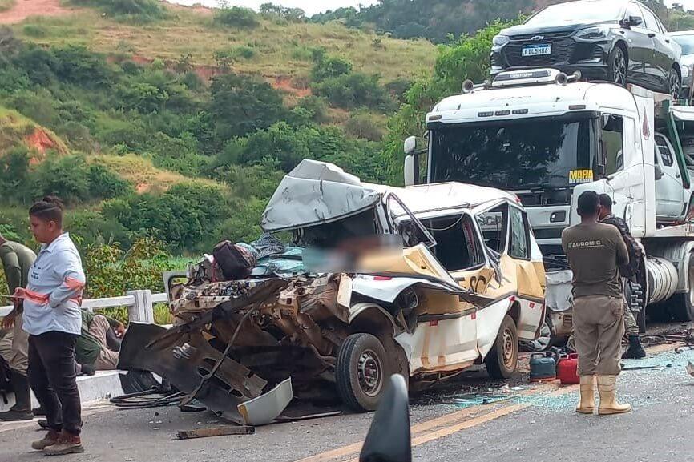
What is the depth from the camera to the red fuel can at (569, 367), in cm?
1019.5
